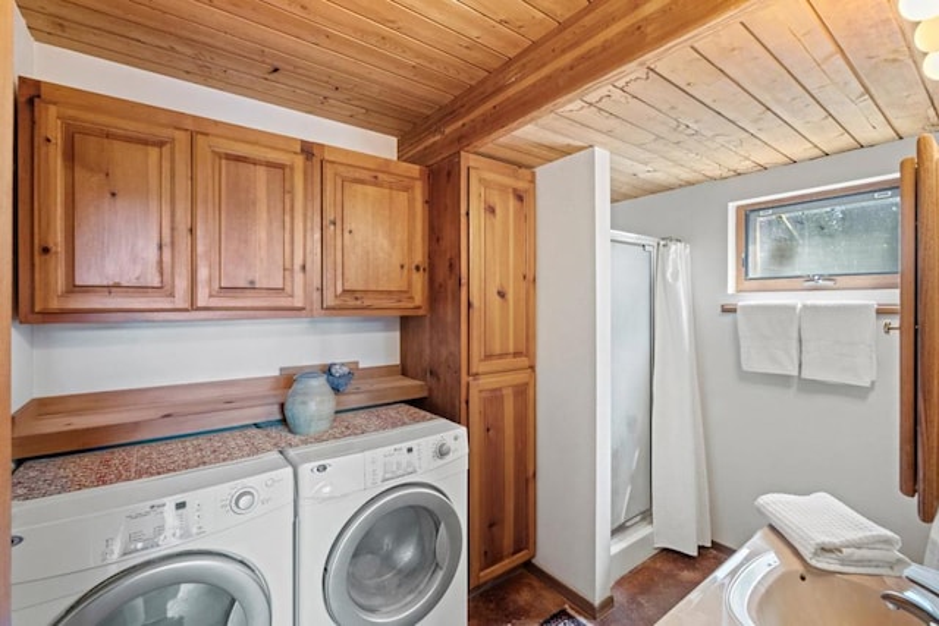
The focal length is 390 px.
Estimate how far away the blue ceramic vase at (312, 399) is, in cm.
156.5
